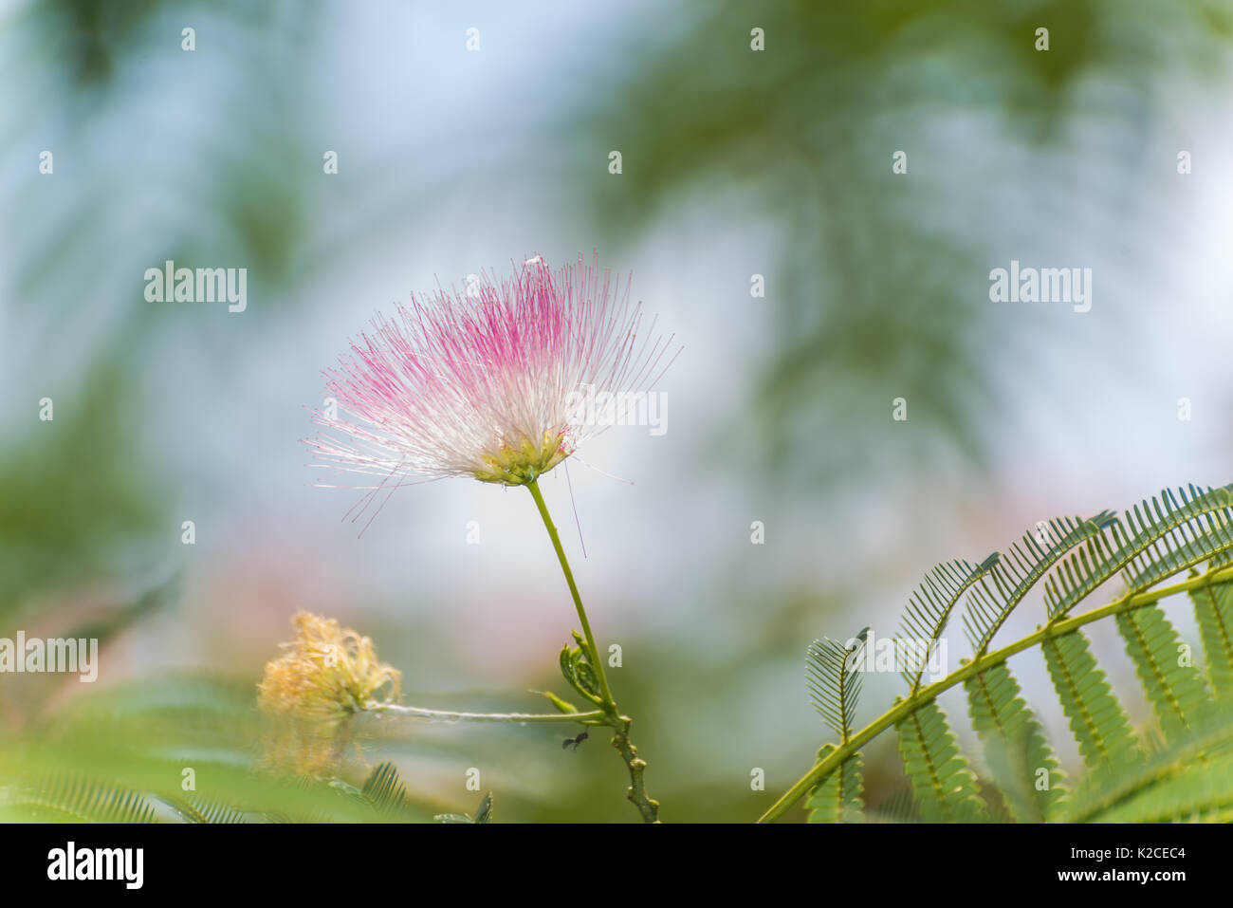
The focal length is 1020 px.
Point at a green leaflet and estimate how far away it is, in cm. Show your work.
Pixel: (1015, 747)
Edge pixels: (983, 671), (1047, 820)
Size in the image = sqrt((1047 - 983)^2 + (820 - 671)^2) = 162 px
True size ≈ 2.1 cm
Depth = focal length * true size / size in the image = 1020 * 2.1 / 162 = 13.2 cm
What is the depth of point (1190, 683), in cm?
13.6
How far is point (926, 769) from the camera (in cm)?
13.8
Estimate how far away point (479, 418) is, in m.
0.167
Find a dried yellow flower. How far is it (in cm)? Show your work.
Pixel: (321, 694)
Edge pixels: (284, 770), (350, 629)
Size in the image = sqrt((350 - 284)^2 + (770 - 629)^2) = 156 px
True size ≈ 2.5 cm
Depth = focal length * true size / size in the image = 1020 * 2.5 / 156 = 16.3 cm
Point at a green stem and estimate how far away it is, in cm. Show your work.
Pixel: (605, 691)
Edge pixels: (534, 481), (653, 822)
Size in the image = sqrt((653 - 534)^2 + (822 - 481)^2) = 361 px
True size ≈ 4.9 cm
Depth = focal length * true size / size in the image = 1020 * 4.9 / 361 = 13.8 cm
